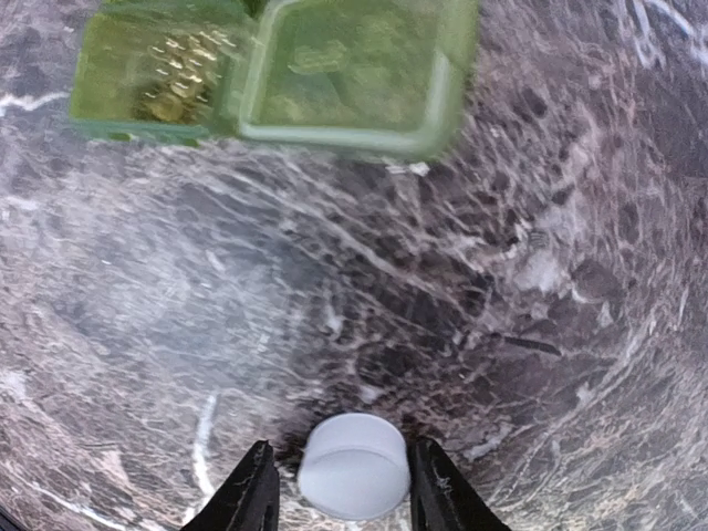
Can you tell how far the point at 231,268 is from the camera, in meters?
0.088 m
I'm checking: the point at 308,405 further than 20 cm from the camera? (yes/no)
no
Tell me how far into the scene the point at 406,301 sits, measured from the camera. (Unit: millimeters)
86 mm
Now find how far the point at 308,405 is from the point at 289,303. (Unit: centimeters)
2.8 cm
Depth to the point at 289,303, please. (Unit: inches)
3.5 in
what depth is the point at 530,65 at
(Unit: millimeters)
72 mm
